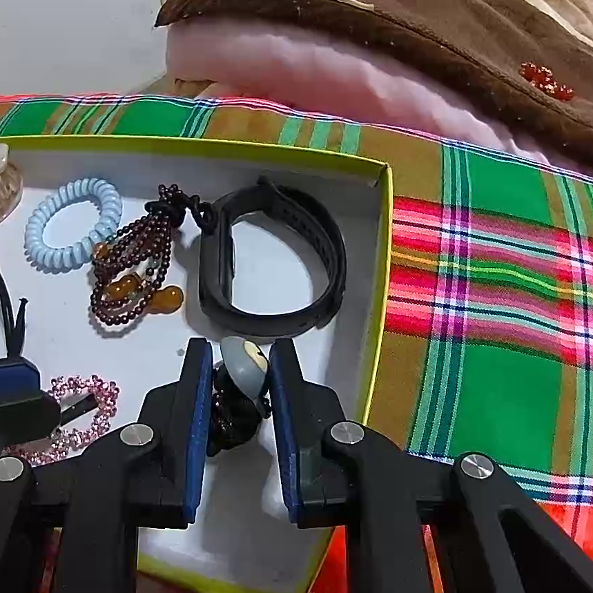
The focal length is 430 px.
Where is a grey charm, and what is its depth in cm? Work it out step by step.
Pixel: (244, 370)
Edges: (225, 337), (263, 387)
Size in pixels = √((263 - 225)² + (387 - 337)²) = 63 px
True size ≈ 1.7 cm
Depth = focal length · true size / size in pixels = 430 · 1.7 / 63 = 11.6 cm
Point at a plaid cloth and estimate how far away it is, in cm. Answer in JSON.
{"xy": [551, 308], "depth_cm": 13.4}
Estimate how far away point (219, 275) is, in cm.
15.0
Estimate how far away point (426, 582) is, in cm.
4.1
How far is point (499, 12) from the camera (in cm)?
31.6
